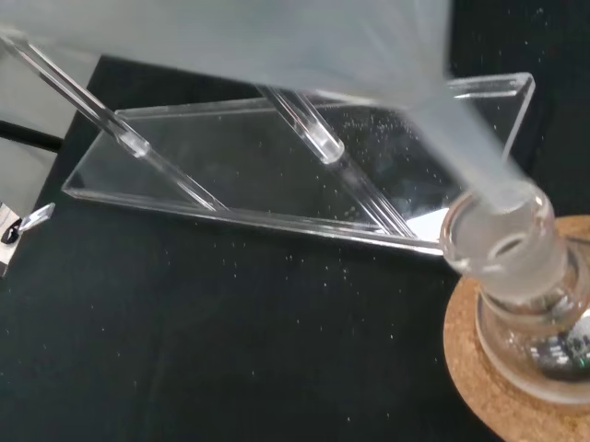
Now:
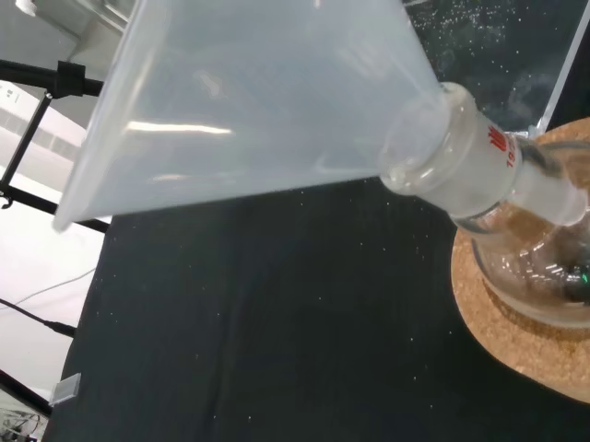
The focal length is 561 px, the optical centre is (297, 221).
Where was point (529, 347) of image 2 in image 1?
[531, 422]
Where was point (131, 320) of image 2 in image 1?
[37, 387]
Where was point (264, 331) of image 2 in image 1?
[211, 401]
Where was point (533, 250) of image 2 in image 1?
[546, 332]
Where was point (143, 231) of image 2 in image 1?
[54, 288]
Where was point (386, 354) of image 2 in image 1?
[354, 428]
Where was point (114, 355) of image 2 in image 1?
[14, 426]
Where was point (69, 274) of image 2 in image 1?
out of view
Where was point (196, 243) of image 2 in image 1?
[125, 304]
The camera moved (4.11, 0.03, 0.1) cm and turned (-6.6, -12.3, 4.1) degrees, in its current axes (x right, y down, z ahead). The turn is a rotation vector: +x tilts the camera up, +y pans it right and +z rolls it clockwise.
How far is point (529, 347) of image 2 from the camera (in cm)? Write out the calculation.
Match in image 1: (531, 422)
Lens distortion: small
Corrected for the turn = (531, 422) rotated by (6.6, 12.3, -4.1) degrees = (691, 349)
Shift in x = 691 − 529 = 162 px
Pixels from centre = 691 − 297 = 394 px
Depth = (focal length × move right − pixels from centre × move ahead) / shift = (561 × 4.11 − 394 × 0.1) / 162 = (2305.71 − 39.4) / 162 = 2266.31 / 162 = 14.0 cm
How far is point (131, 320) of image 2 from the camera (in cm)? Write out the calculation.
Match in image 1: (37, 387)
Lens distortion: small
Corrected for the turn = (37, 387) rotated by (6.6, 12.3, -4.1) degrees = (186, 322)
Shift in x = 186 − 131 = 55 px
Pixels from centre = 186 − 297 = -111 px
Depth = (focal length × move right − pixels from centre × move ahead) / shift = (561 × 4.11 − (-111) × 0.1) / 55 = (2305.71 − (-11.1)) / 55 = 2316.81 / 55 = 42.1 cm
